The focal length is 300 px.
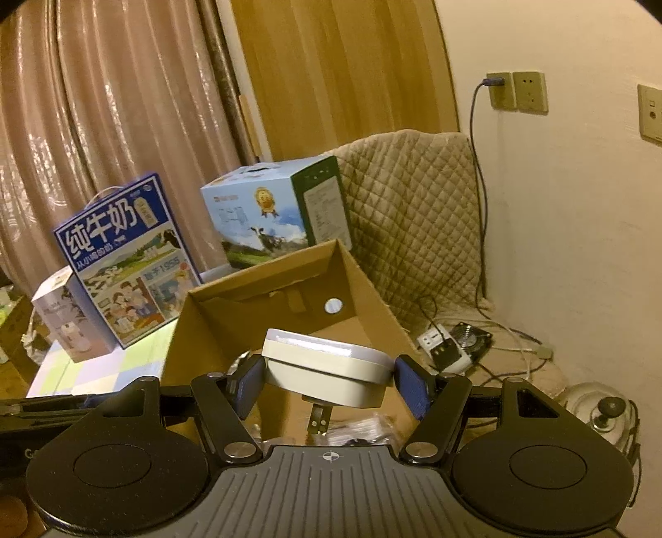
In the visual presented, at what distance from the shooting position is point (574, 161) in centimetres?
41.4

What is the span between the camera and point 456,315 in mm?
824

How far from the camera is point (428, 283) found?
0.809 meters

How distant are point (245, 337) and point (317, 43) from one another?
62.4 centimetres

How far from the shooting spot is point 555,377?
58.9 cm

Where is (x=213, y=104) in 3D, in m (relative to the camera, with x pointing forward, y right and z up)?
(1.148, -0.525, 0.816)

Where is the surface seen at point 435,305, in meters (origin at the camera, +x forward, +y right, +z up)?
(0.833, 0.294, -0.053)

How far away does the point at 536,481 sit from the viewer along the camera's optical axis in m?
0.040

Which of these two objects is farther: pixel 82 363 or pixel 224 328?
pixel 82 363

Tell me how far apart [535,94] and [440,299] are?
1.954ft

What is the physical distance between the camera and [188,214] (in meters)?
1.397

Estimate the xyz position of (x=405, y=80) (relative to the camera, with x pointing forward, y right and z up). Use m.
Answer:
(0.617, 0.182, 0.501)

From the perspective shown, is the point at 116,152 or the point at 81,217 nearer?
the point at 81,217

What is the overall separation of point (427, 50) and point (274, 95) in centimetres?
40.8

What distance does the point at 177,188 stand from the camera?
133.7 cm

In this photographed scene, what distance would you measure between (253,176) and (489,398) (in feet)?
1.728

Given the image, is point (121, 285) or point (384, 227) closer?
point (121, 285)

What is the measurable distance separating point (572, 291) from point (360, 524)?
2.376 feet

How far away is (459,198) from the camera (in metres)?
0.735

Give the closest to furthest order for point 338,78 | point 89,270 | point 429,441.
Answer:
point 429,441
point 89,270
point 338,78

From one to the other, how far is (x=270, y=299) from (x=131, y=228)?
0.306 m

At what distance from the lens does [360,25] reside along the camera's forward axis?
1.716 feet

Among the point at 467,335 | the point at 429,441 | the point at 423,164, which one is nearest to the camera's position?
the point at 429,441
